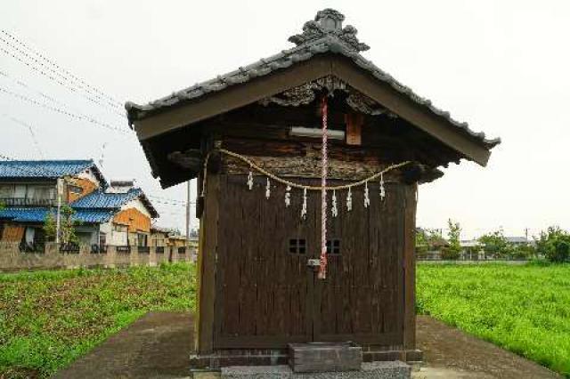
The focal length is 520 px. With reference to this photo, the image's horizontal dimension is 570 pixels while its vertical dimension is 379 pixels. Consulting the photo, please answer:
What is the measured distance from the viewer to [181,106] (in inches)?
214

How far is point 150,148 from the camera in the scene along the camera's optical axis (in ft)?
20.6

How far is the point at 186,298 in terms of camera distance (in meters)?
17.0

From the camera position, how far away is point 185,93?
5.41m

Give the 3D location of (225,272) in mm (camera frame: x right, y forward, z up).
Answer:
(-678, 5918, -953)

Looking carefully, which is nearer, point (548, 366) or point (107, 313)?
point (548, 366)

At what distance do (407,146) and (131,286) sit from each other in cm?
1563

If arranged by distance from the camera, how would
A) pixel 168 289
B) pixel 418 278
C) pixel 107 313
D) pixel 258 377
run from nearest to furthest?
1. pixel 258 377
2. pixel 107 313
3. pixel 168 289
4. pixel 418 278

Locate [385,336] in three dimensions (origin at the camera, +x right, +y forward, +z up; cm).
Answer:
(120, 622, -177)

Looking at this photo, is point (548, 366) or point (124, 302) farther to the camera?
point (124, 302)

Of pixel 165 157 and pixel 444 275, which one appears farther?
pixel 444 275

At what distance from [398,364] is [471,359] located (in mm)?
1996

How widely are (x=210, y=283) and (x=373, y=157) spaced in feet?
8.27

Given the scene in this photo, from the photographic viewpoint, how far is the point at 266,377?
5.48 m

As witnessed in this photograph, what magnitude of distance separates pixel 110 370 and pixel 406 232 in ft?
13.4

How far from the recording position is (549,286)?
72.9ft

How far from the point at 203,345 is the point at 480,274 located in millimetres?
25669

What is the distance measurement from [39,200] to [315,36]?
3970cm

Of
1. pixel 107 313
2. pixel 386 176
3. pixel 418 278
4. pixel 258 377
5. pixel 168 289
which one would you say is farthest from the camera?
pixel 418 278

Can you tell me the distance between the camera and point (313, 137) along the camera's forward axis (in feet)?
20.4

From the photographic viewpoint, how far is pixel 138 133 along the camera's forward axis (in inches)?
209

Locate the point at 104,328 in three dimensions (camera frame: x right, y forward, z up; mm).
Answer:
(-3972, 11391, -3070)

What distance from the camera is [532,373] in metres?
6.65
